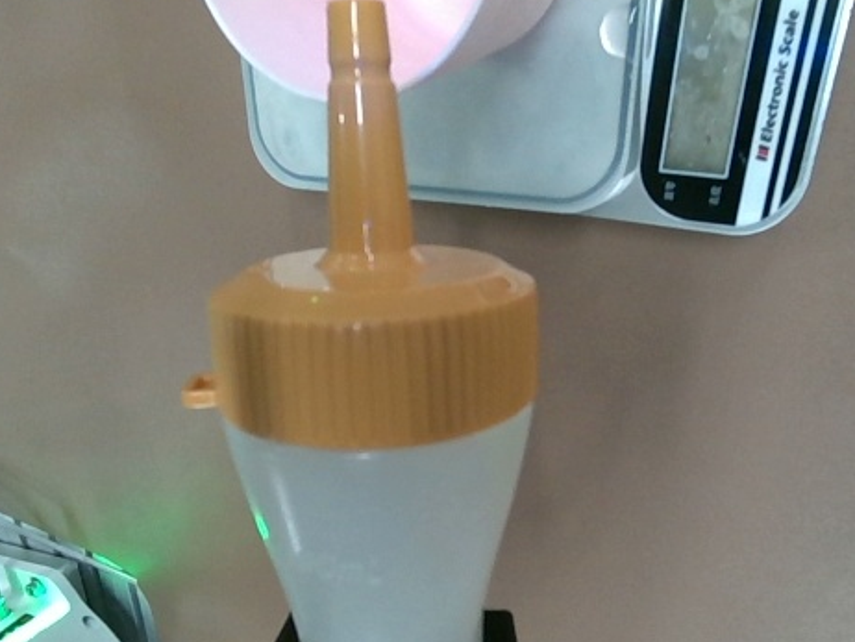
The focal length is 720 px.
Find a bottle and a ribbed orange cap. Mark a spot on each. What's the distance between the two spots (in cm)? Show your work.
Bottle: at (376, 382), depth ≈ 8.3 cm
Ribbed orange cap: at (376, 341), depth ≈ 8.2 cm
Difference across the image ≈ 0.5 cm
Depth difference = 8.3 − 8.2 = 0.1 cm
Straight-line distance = √(difference across the image² + depth difference²) = √(0.5² + 0.1²) = 0.5 cm
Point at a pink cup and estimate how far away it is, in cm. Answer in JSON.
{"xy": [487, 12], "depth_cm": 15.0}
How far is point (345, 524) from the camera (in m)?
0.09
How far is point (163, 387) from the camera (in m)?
0.42
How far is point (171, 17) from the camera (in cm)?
31.0
